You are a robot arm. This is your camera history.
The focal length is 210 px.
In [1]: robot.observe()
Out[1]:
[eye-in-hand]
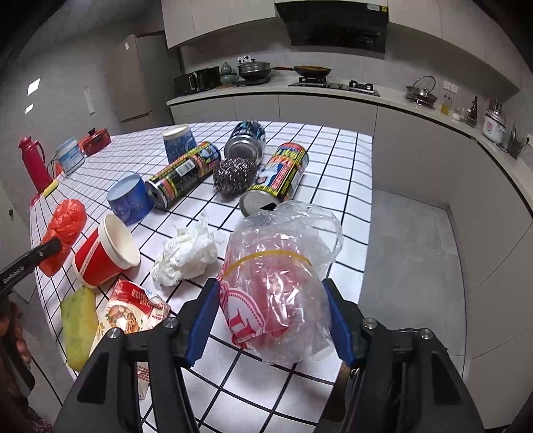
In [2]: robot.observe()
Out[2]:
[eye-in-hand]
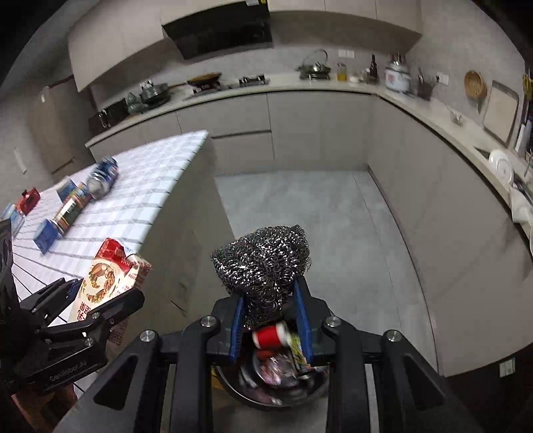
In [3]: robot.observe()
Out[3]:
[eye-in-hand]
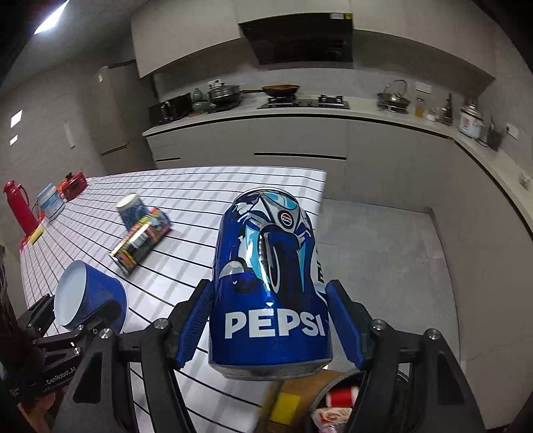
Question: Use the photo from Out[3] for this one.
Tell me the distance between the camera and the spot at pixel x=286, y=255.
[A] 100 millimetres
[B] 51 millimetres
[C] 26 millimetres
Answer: A

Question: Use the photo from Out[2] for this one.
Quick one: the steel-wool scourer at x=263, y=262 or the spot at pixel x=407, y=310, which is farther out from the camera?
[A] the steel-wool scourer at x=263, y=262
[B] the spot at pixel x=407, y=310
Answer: B

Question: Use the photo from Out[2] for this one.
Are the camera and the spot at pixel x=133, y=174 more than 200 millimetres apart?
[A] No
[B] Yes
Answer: B

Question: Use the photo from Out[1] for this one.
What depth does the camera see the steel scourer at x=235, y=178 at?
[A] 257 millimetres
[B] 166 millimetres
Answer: A

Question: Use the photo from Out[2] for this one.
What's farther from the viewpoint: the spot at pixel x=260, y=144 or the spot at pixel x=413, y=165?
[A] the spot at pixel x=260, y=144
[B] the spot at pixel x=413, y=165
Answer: A

